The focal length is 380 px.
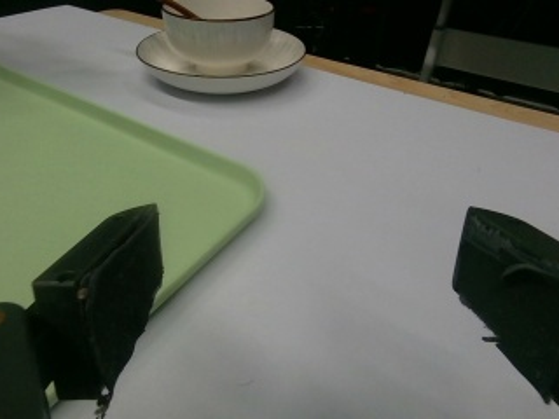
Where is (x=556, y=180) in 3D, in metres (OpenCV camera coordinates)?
(0.215, -0.022, 0.298)

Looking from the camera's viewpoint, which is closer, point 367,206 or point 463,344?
point 463,344

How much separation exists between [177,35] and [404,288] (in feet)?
1.01

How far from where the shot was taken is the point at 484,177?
0.976ft

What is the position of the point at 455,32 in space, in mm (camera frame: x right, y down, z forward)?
(714, -723, 1554)

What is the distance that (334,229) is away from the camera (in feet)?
0.80

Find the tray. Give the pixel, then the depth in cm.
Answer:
[32,175], 26.7 cm

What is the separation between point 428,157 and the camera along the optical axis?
314mm

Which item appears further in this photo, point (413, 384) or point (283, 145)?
point (283, 145)

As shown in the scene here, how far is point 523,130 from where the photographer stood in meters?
0.36

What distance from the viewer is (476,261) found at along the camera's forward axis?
0.281 ft

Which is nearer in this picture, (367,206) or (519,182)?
(367,206)

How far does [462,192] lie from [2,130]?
0.37 meters

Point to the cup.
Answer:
(217, 30)

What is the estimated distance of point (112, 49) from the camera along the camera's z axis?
480 millimetres

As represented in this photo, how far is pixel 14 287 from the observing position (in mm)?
194

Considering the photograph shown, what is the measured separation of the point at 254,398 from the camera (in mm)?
161

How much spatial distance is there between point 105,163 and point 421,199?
0.23 m

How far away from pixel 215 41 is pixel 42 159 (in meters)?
0.18
